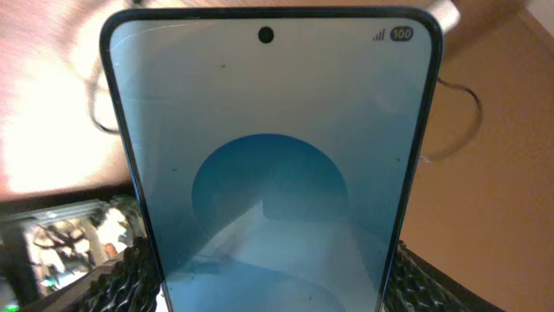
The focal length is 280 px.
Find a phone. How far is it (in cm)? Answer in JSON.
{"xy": [272, 98], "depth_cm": 6.7}
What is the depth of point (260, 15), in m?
0.060
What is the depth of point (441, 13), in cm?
43.3
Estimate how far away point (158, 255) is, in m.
0.087
